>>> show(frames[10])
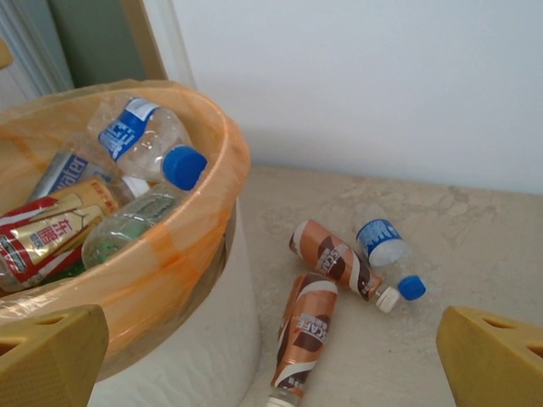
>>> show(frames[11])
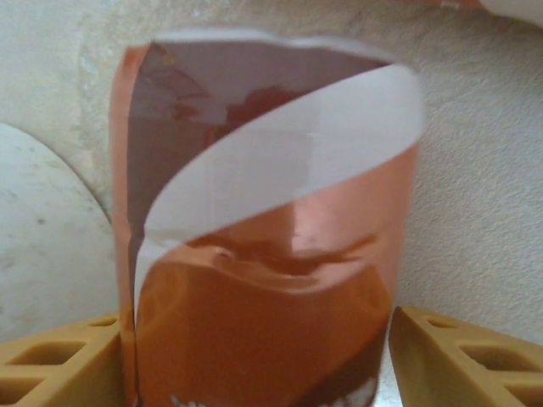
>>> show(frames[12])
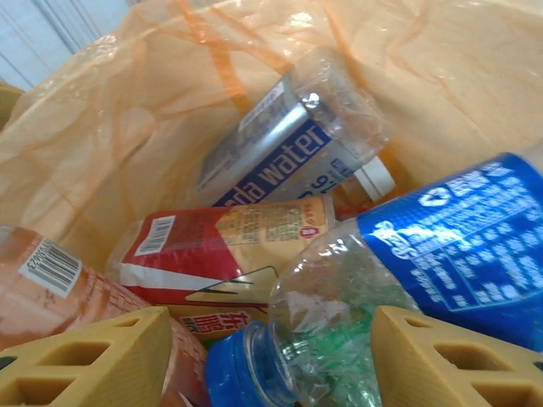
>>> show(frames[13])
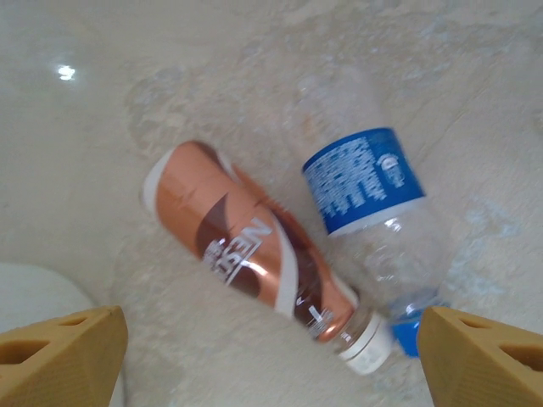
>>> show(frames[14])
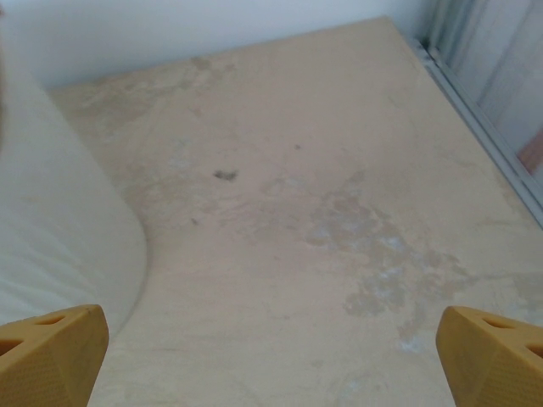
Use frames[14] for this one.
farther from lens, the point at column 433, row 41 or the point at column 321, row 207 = the point at column 433, row 41
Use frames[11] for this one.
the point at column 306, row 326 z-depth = 60mm
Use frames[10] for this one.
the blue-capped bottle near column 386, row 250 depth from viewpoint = 454mm
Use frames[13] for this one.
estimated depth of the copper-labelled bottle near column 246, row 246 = 176mm
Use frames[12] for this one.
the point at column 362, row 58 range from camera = 167mm
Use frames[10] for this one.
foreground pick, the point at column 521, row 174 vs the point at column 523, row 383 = the point at column 523, row 383
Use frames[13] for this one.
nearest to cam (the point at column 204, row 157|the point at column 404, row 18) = the point at column 204, row 157
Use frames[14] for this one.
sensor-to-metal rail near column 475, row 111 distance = 492mm
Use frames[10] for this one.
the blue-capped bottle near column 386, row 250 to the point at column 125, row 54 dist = 742mm
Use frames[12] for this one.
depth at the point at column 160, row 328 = 85mm
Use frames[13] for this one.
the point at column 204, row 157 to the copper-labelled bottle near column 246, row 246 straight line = 58mm
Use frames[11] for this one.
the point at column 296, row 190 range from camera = 63mm
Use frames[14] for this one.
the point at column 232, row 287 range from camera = 348mm
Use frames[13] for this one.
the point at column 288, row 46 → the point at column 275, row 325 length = 205mm
